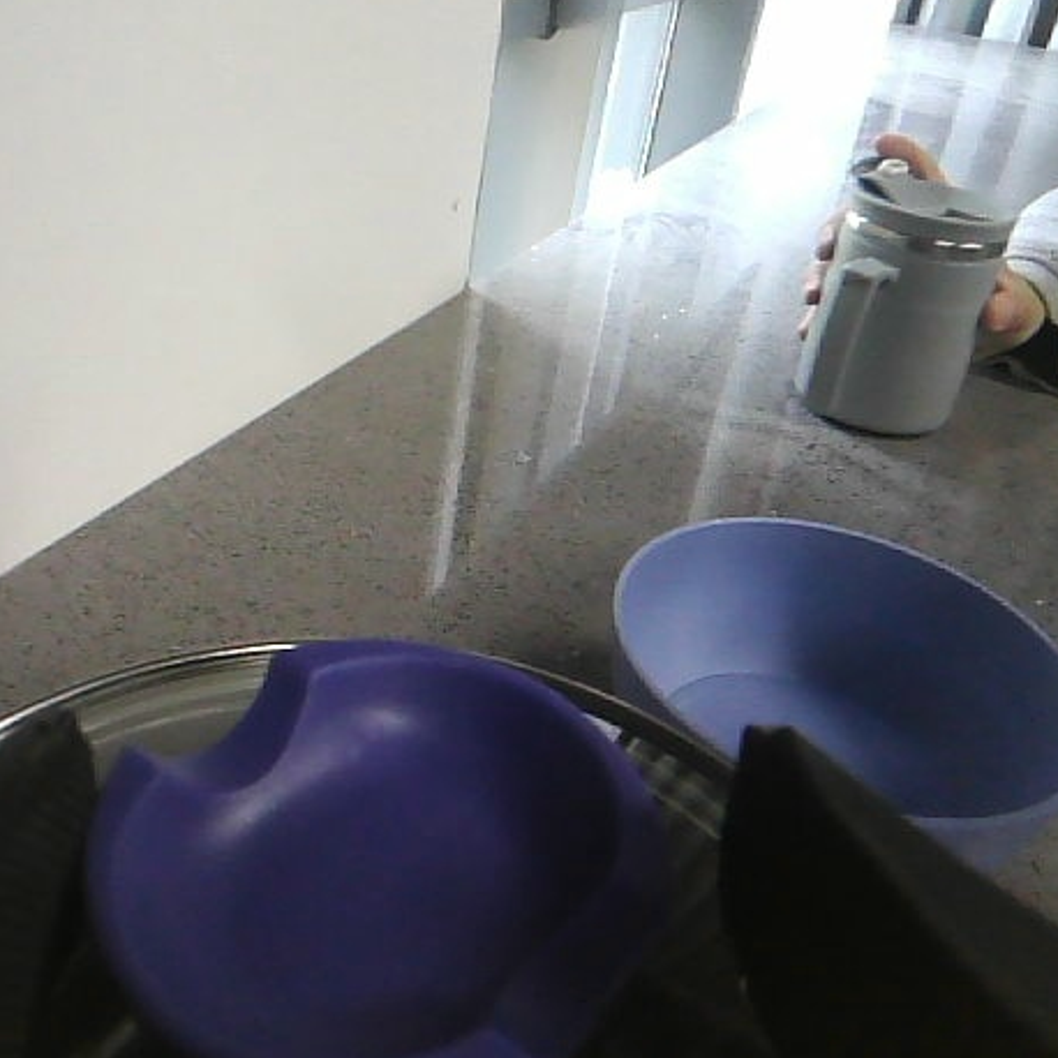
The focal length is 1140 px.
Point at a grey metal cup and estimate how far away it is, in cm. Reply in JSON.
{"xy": [911, 280], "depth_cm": 58.8}
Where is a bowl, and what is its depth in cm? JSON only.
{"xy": [828, 631], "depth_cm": 43.0}
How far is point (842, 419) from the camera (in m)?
0.65
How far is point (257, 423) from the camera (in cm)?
57.2
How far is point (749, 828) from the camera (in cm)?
10.9
